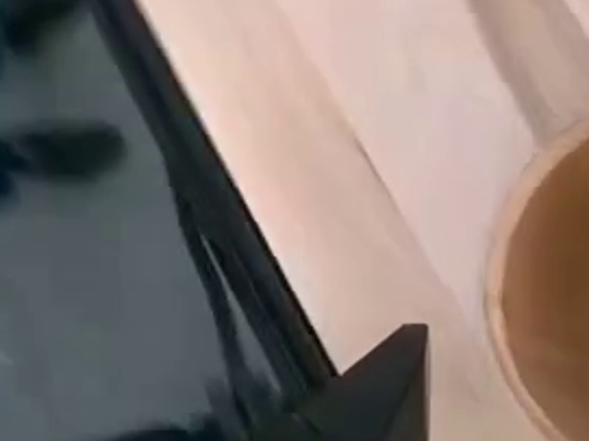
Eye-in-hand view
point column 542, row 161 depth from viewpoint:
19.3 cm
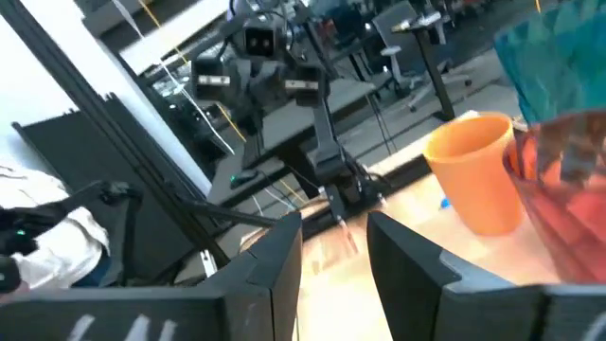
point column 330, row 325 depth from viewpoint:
31.9 cm
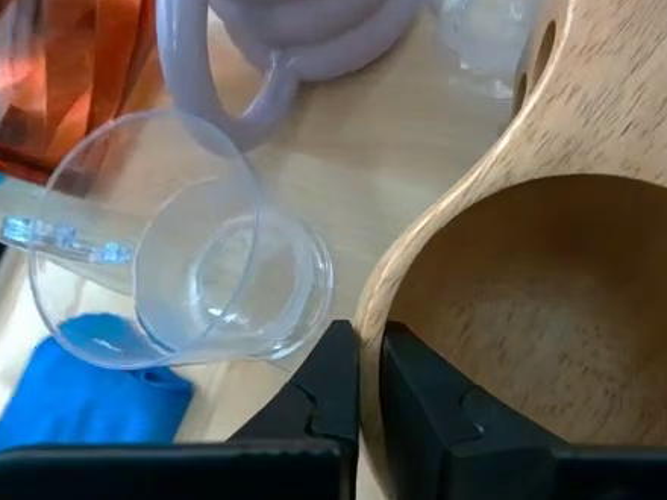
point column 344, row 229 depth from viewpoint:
20.9 cm
